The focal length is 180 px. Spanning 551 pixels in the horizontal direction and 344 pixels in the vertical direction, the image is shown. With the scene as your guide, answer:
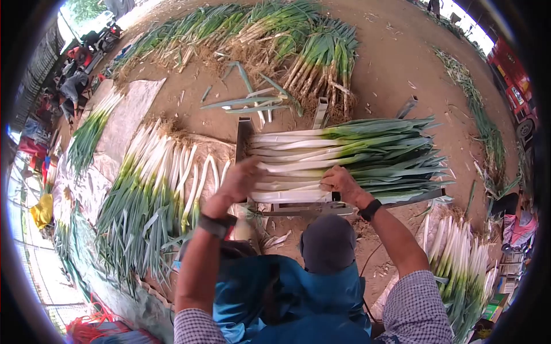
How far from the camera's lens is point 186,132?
3.207 feet

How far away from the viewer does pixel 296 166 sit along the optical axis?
1.917 ft

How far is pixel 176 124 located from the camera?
100.2cm

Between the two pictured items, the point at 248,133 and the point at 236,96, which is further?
the point at 236,96

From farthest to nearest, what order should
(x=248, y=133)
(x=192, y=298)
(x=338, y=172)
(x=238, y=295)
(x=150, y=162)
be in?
(x=150, y=162) → (x=248, y=133) → (x=338, y=172) → (x=238, y=295) → (x=192, y=298)

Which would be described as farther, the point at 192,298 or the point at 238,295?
the point at 238,295

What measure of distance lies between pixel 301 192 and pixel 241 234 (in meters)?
0.392

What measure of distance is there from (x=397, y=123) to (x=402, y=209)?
0.567 meters

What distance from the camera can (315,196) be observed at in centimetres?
52.5

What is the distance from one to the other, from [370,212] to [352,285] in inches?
7.54

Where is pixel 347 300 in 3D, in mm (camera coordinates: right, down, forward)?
(176, 315, 319)

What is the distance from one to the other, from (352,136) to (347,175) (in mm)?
180

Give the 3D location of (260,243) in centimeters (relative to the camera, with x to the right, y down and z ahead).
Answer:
(-6.8, 33.7, 77.8)

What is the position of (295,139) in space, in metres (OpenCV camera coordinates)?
(0.074, -0.112, 0.618)

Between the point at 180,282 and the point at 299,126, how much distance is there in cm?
90.3

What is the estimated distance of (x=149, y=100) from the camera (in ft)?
3.662

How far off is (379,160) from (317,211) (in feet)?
0.944

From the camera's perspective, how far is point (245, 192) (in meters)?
0.354

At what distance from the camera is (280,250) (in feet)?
2.526

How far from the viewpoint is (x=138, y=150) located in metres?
0.907

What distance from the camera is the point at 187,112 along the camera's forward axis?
1030mm

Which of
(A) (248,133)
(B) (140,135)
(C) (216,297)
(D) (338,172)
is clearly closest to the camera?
(C) (216,297)

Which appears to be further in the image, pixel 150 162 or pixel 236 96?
pixel 236 96
